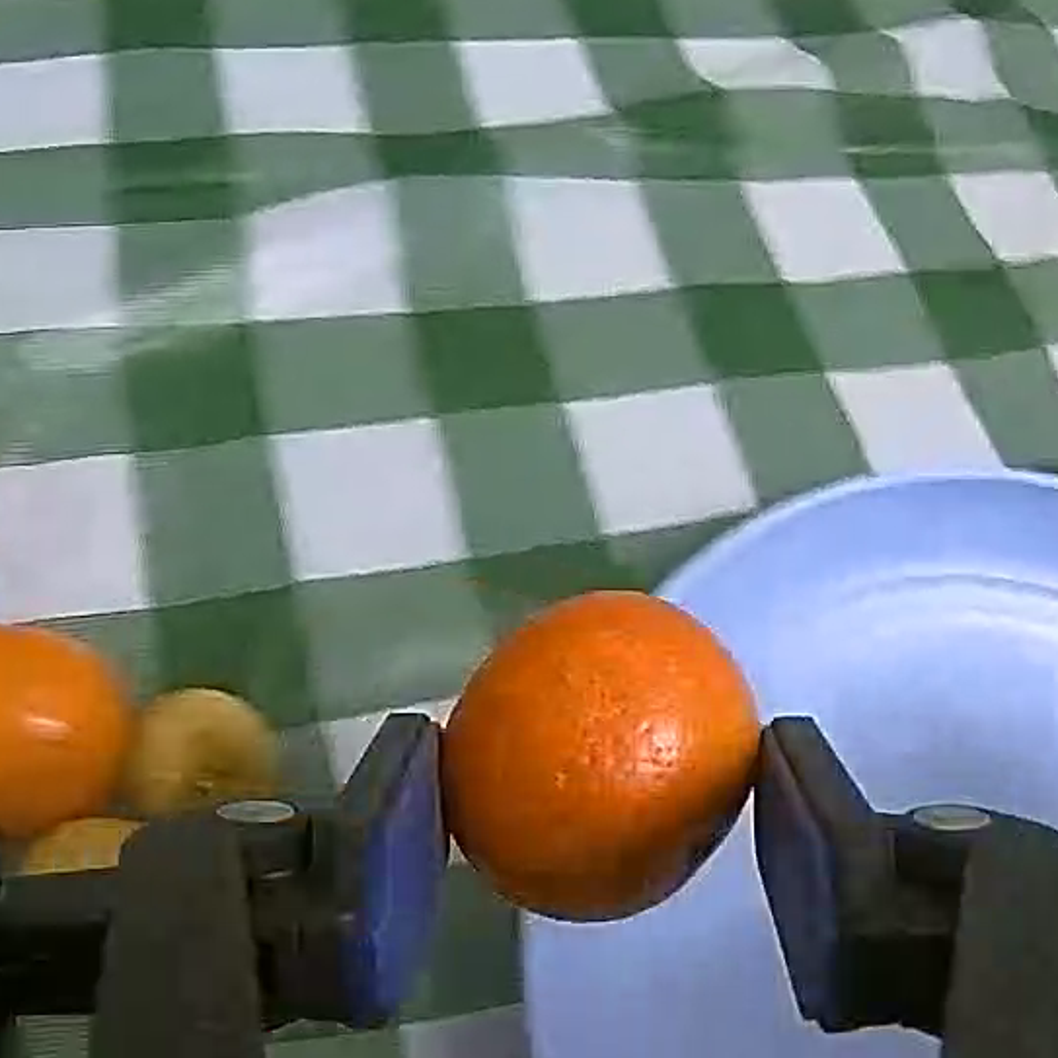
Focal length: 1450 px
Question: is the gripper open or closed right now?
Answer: It's partly open, with its fingers closed around an orange fruit.

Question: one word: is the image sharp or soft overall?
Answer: Soft

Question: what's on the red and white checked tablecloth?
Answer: The tablecloth is green and white, with fruit and a pale blue dish on it.

Question: Can I get the width of the orange mandarin @ column 603, row 753?
Answer: 3.5 centimetres.

